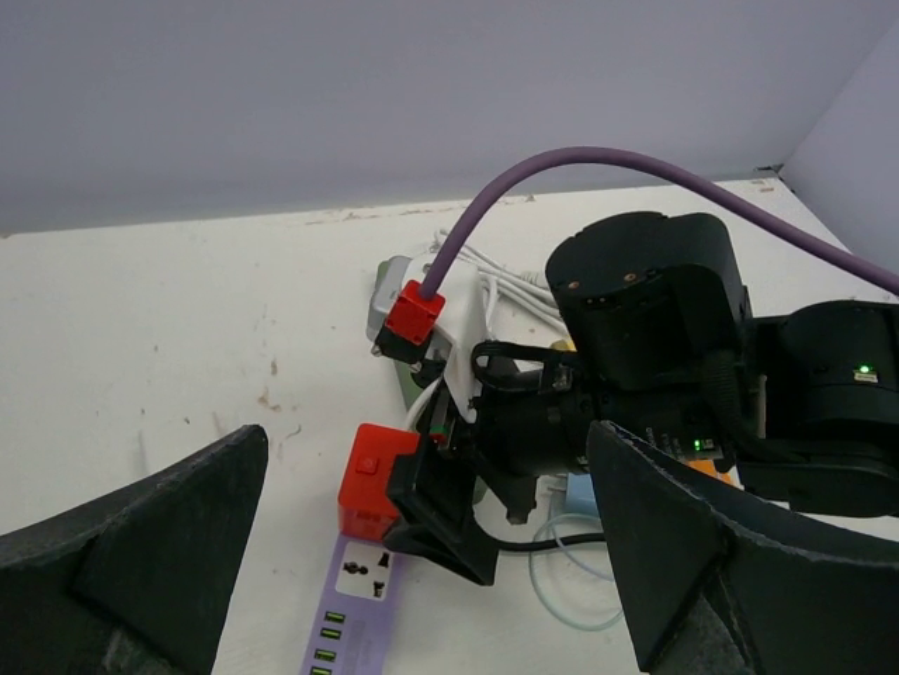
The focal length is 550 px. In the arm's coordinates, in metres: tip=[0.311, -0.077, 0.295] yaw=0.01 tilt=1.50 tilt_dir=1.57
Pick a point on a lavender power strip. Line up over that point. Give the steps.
Lavender power strip: at (357, 605)
Spot straight below the gripper: (374, 623)
Error right in the picture ~ -0.012 m
Error up in the picture ~ 0.011 m
Picture right, in the arm's axes = (cos(yaw), sin(yaw)) = (cos(0.01), sin(0.01)) = (1.000, 0.010)
Picture up, in the arm's axes = (-sin(yaw), cos(yaw)) = (-0.010, 1.000)
Move = error right * picture right + error up * picture up = -0.012 * (1.000, 0.010) + 0.011 * (-0.010, 1.000) = (-0.012, 0.011) m
New position = tip + move = (0.311, -0.077) + (-0.012, 0.011) = (0.299, -0.066) m
Length of the move = sqrt((-0.012)**2 + 0.011**2) = 0.016 m
Lined up before the move (within 0.02 m)? 0.016 < 0.02, so yes
